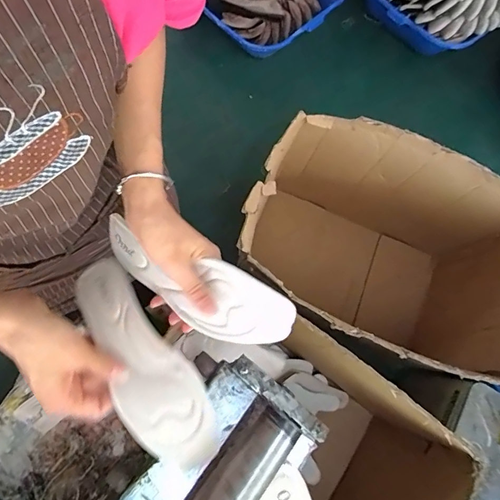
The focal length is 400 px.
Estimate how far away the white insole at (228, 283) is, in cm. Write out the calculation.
Endpoints: (109, 238), (292, 330)
Actual size ≈ 19.7 cm
Size in pixels = √((292 - 109)² + (330 - 238)²) = 205 px
Depth = focal length · actual size / size in pixels = 400 · 19.7 / 205 = 38.4 cm
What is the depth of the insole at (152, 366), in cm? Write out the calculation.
Endpoints: (78, 277), (208, 462)
Actual size ≈ 21.7 cm
Size in pixels = √((208 - 78)² + (462 - 277)²) = 226 px
Depth = focal length · actual size / size in pixels = 400 · 21.7 / 226 = 38.4 cm
